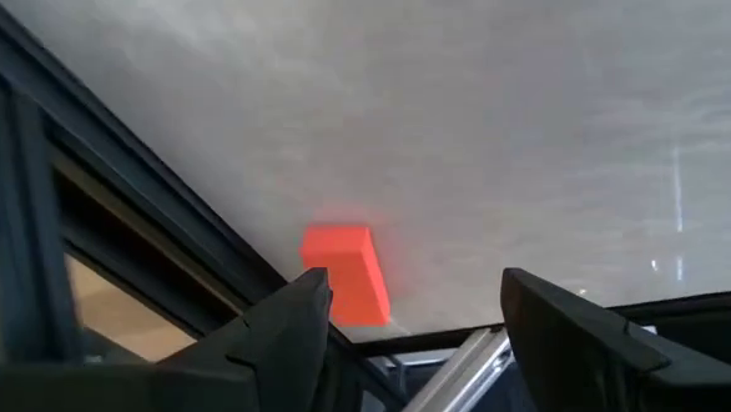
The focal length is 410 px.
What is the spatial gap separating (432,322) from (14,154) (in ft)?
0.681

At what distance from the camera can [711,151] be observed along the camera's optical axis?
0.453 ft

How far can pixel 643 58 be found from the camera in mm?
119

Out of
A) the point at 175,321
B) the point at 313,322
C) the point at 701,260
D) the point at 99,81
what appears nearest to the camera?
the point at 313,322

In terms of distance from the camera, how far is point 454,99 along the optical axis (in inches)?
5.36

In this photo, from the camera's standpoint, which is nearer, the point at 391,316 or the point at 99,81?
the point at 99,81

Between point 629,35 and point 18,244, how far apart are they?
19.1 centimetres

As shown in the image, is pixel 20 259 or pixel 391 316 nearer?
pixel 20 259

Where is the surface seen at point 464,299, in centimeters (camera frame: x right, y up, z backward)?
(5.4, -5.1, -21.8)

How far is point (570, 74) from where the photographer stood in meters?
0.125

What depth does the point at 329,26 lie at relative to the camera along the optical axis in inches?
4.87

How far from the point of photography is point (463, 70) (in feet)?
0.422

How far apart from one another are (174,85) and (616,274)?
0.207 metres

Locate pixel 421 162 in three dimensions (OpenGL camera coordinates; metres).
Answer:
(0.021, 0.017, -0.157)

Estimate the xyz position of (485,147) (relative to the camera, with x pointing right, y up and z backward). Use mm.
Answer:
(44, 21, -148)

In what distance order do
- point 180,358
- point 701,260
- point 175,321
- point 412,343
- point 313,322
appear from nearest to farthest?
point 180,358 → point 313,322 → point 701,260 → point 175,321 → point 412,343

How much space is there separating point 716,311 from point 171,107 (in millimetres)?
259

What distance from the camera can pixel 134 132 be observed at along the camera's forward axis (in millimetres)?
161

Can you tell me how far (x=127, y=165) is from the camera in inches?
6.40

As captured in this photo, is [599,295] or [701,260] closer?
[701,260]

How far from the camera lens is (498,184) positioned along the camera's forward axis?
0.524 feet

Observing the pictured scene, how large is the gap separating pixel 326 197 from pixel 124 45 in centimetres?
9.1

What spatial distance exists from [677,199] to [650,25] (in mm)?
75
